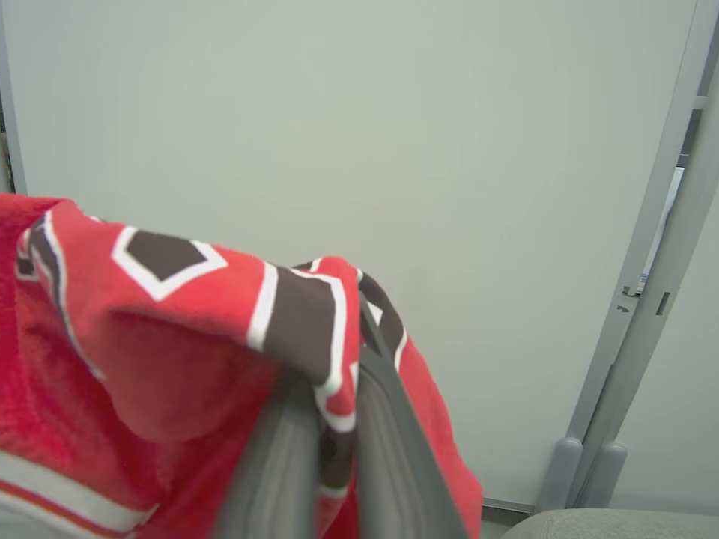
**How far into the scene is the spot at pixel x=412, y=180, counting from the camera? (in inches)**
20.9 in

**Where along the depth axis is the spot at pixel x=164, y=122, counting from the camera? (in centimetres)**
52.7 cm

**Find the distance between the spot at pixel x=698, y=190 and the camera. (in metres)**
0.509 m

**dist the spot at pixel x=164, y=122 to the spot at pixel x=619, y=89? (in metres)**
0.625 m

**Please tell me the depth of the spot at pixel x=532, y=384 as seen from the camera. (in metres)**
0.606 m

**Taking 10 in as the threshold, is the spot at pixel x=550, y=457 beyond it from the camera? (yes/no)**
yes

